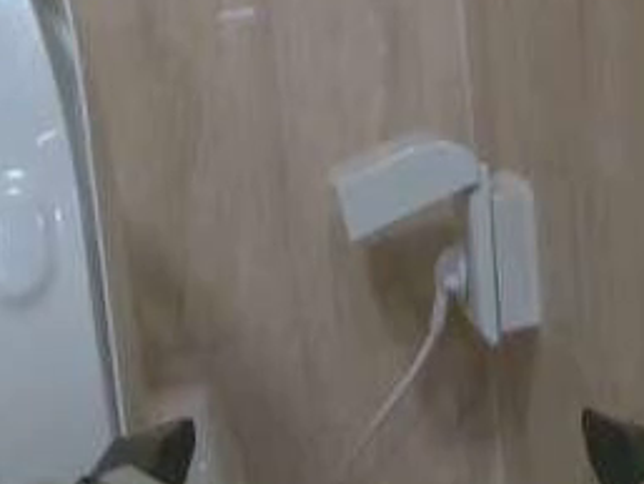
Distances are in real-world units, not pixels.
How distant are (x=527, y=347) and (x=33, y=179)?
1.382 ft

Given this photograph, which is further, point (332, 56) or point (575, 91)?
point (332, 56)

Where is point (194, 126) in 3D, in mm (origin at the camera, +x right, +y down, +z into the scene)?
(-114, -79, 750)

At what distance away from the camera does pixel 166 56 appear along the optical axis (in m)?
0.74

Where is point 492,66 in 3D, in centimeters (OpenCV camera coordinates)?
(14.8, -11.3, 69.1)

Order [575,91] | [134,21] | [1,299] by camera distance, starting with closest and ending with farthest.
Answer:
[1,299] → [575,91] → [134,21]

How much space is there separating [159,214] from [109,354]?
0.36 m

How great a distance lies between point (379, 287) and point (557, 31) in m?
0.28

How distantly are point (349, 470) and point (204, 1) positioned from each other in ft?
1.16

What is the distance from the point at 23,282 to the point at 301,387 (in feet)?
1.34

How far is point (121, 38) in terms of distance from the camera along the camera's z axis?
74.0cm

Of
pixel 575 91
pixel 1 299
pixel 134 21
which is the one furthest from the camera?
pixel 134 21

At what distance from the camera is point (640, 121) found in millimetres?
446

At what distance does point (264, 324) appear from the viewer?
2.512 feet

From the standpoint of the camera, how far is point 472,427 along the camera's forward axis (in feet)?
2.55

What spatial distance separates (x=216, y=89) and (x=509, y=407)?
34.3 centimetres

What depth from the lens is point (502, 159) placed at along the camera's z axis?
2.276ft

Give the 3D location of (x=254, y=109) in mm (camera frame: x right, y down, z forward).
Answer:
(-60, -91, 753)

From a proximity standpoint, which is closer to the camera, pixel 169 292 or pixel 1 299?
pixel 1 299

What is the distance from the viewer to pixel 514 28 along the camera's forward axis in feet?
2.06

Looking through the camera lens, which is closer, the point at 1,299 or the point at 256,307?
the point at 1,299

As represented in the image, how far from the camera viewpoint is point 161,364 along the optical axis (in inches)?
30.11

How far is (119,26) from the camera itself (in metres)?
0.74
